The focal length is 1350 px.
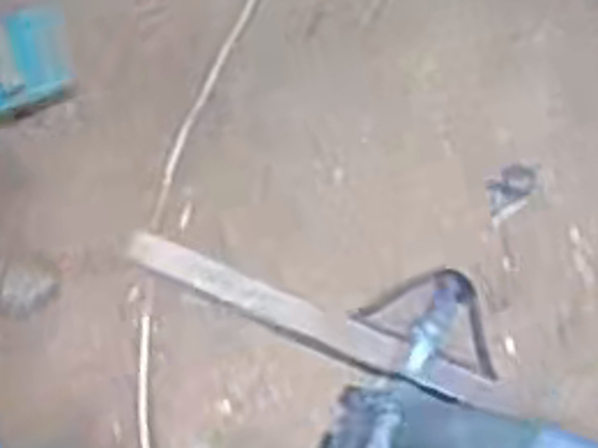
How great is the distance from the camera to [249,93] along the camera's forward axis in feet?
4.704

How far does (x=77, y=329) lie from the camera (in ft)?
4.397

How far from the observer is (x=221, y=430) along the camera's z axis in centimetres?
136.4

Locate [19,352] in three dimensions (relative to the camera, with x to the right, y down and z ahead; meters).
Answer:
(-0.279, 0.129, 1.331)

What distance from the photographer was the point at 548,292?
1442mm

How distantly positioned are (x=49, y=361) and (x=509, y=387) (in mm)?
469

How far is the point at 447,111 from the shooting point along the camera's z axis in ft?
4.881

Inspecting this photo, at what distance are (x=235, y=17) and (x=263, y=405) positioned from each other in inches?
16.00

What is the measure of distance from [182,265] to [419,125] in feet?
2.597

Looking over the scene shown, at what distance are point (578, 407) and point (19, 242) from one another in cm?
59.9

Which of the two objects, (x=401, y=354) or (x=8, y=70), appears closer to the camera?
(x=401, y=354)

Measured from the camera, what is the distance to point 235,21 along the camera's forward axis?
1427 millimetres

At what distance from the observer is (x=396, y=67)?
4.837ft

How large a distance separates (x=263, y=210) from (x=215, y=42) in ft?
0.598

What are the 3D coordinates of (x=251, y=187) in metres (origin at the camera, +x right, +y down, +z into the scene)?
(-0.050, -0.039, 1.433)

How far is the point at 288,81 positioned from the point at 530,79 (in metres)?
0.268

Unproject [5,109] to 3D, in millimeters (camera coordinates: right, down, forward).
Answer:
(-297, -117, 1356)

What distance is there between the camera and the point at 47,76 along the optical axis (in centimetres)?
136.9

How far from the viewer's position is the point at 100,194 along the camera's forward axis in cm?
137.7

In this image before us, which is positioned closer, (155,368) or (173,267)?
(173,267)
